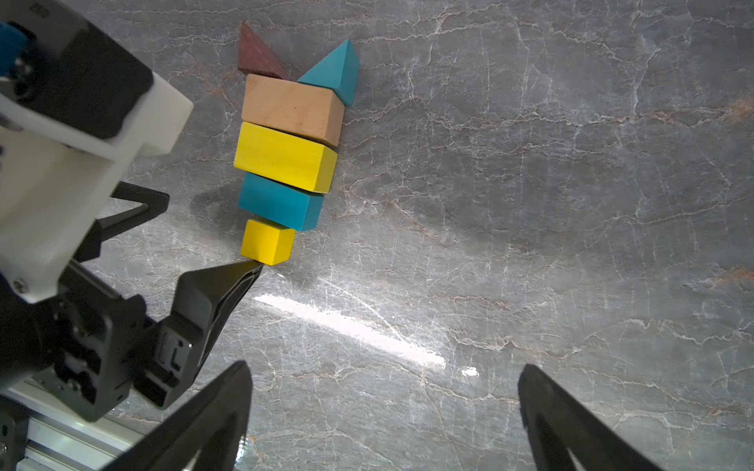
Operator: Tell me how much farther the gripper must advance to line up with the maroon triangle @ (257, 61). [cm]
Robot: 14.1 cm
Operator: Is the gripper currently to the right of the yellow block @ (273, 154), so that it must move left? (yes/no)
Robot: yes
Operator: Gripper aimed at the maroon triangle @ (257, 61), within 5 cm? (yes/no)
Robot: no
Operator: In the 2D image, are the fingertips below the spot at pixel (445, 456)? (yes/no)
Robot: no
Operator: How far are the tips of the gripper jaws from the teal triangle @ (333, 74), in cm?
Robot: 16.4 cm
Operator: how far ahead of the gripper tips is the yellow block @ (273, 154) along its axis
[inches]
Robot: 4.6 in
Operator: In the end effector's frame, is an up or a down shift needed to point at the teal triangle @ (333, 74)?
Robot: up
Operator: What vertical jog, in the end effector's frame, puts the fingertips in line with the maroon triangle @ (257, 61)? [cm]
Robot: up by 10.2 cm
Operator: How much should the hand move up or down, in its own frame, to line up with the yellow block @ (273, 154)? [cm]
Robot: up by 5.0 cm
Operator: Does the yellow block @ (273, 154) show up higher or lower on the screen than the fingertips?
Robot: higher
